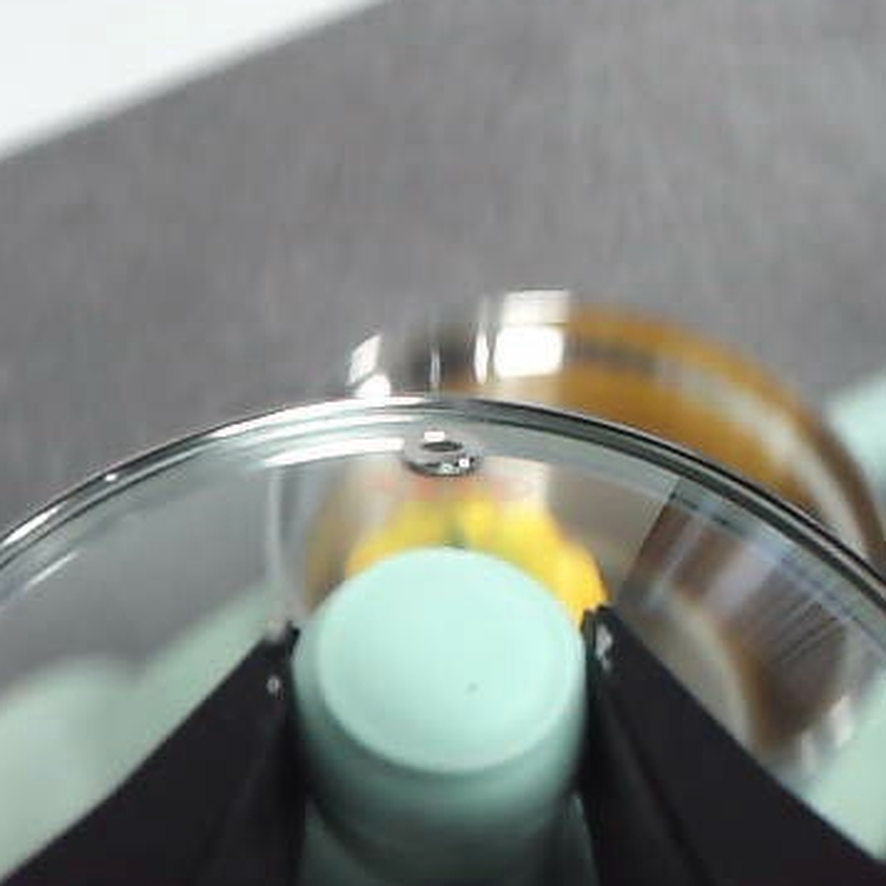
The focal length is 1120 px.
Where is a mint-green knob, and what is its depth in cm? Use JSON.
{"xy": [438, 668], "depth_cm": 11.0}
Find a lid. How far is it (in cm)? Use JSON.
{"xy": [73, 641], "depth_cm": 16.8}
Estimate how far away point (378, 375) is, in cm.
31.0
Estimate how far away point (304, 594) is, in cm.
17.0
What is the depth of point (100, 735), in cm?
16.3
